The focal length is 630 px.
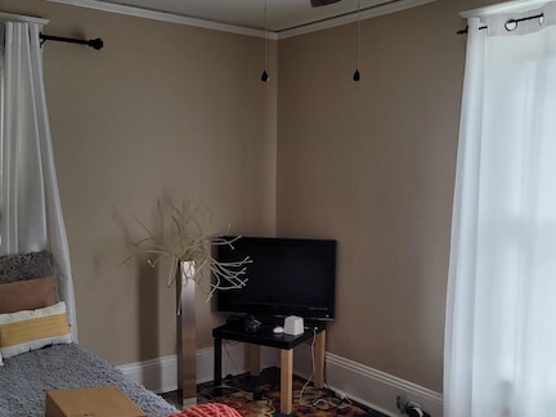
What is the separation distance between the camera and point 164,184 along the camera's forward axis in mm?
4023

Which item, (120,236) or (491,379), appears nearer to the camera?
(491,379)

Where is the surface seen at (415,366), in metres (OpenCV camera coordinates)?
(0.79, 0.91, 3.66)

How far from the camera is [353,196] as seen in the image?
400cm

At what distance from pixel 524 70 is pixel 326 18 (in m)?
1.47

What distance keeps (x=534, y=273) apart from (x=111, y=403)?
201cm

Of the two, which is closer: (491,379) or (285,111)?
(491,379)

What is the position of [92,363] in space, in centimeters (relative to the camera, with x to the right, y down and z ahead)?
(-84, 70, 281)

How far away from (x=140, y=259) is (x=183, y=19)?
1.54 metres

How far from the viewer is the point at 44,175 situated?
341cm

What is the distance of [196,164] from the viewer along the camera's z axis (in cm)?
417

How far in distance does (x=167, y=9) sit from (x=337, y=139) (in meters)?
1.33

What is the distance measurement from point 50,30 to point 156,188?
1.10 meters

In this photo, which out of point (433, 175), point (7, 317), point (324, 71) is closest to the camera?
point (7, 317)

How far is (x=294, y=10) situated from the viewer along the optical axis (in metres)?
3.96

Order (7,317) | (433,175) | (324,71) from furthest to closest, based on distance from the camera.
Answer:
(324,71) > (433,175) > (7,317)

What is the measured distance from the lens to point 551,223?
2948 millimetres

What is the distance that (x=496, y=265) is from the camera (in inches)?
124

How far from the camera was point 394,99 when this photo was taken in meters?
3.71

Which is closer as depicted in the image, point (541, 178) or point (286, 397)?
point (541, 178)

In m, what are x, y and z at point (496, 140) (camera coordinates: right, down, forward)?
(1.06, -0.33, 3.15)

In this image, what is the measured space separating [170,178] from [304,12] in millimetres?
1334

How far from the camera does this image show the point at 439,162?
11.4ft
